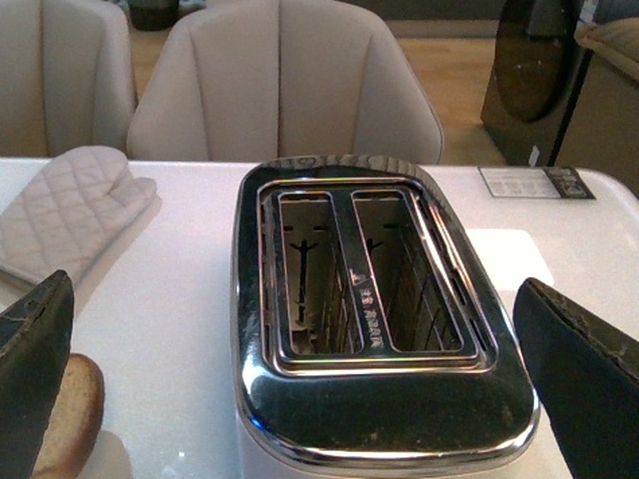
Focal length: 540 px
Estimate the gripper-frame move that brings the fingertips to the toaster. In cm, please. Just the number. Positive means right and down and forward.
(6, 15, 15)
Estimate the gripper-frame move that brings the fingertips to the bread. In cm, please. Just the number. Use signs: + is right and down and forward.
(-13, 27, 16)
